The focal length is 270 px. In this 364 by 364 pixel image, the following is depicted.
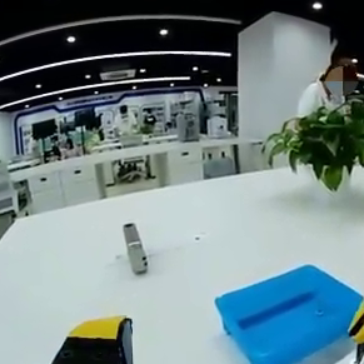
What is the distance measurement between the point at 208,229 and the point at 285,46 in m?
2.92

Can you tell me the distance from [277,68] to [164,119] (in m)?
3.19

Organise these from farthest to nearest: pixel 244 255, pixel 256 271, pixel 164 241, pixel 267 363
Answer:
1. pixel 164 241
2. pixel 244 255
3. pixel 256 271
4. pixel 267 363

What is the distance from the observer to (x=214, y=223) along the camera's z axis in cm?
71.1

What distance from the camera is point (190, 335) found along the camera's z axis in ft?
1.07

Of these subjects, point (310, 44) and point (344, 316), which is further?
point (310, 44)

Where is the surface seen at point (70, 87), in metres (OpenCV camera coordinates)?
(-2.699, -2.047, 5.416)

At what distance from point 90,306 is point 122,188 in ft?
13.04

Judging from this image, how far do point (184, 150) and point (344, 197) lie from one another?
2112mm

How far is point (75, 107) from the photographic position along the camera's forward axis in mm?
5575

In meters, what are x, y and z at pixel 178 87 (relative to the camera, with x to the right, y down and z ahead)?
(-0.188, -2.048, 5.650)

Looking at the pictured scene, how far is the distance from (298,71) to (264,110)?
65.4 cm

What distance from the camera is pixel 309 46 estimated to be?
2.76m

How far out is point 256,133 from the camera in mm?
3329

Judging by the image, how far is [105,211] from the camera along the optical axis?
3.103ft

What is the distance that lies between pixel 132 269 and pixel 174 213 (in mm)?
328

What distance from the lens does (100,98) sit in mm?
5569

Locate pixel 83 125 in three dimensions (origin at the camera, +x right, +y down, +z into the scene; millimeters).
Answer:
(-2053, -1089, 4980)

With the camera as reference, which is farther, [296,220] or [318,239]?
[296,220]

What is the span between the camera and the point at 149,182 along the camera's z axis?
4.47 m

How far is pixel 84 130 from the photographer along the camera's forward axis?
500.4 centimetres

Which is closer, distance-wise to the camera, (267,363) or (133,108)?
(267,363)

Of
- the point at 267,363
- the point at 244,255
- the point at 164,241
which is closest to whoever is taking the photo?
the point at 267,363
